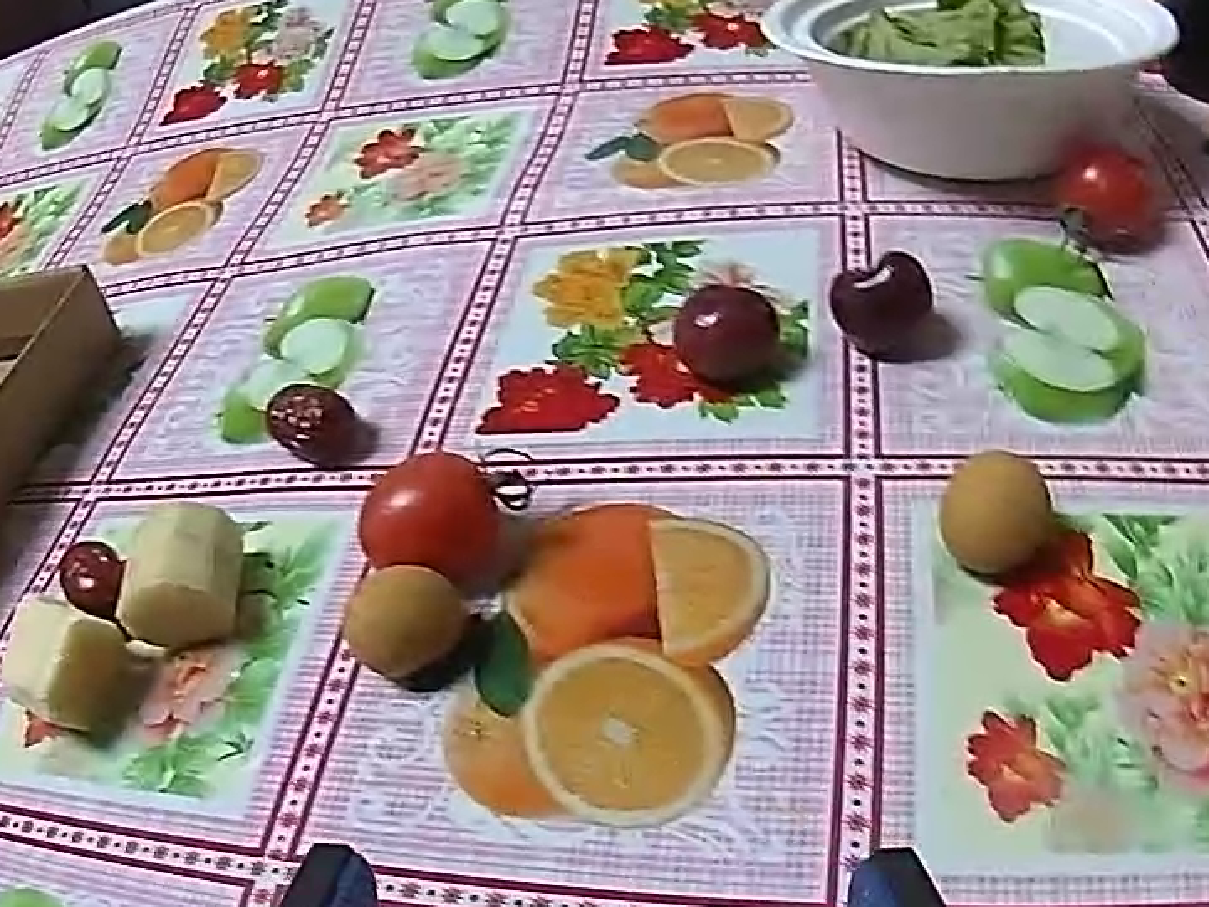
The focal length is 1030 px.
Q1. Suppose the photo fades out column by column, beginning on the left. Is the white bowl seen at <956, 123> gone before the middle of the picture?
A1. No.

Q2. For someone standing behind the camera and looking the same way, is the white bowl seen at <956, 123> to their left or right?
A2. Right.

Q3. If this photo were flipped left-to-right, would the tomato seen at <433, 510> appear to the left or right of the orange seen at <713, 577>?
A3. Right.

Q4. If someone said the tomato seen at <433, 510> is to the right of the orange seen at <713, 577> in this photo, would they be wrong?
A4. Yes.

